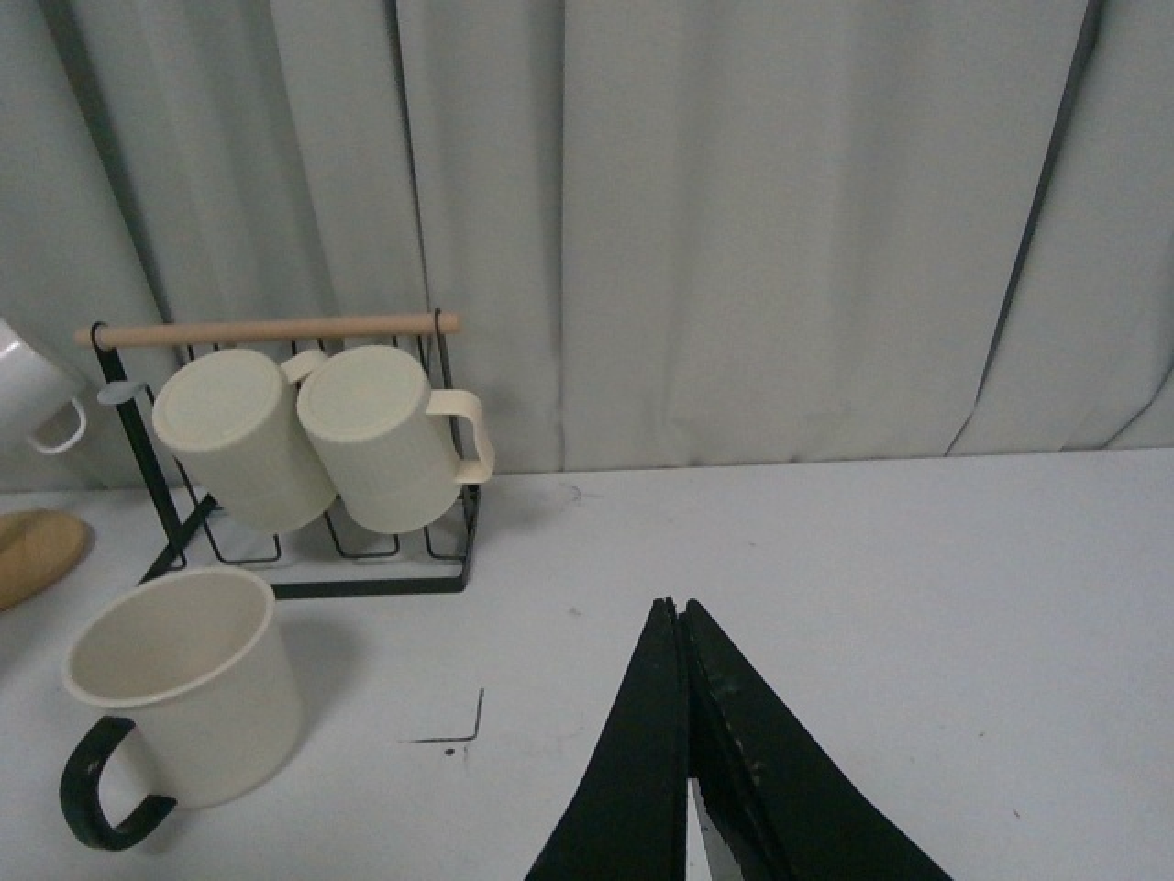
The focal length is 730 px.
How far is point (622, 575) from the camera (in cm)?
51.8
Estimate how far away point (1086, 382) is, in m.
0.59
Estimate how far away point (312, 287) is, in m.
0.52
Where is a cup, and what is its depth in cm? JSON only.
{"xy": [182, 691], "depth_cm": 31.7}
